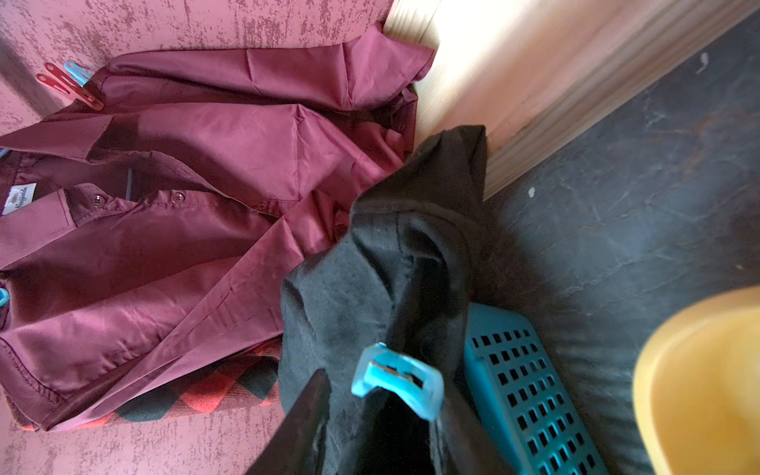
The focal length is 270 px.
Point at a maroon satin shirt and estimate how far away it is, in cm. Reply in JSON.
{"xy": [251, 139], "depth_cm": 33.7}
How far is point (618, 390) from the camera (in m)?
0.168
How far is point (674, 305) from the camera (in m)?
0.145
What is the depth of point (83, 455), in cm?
55.6
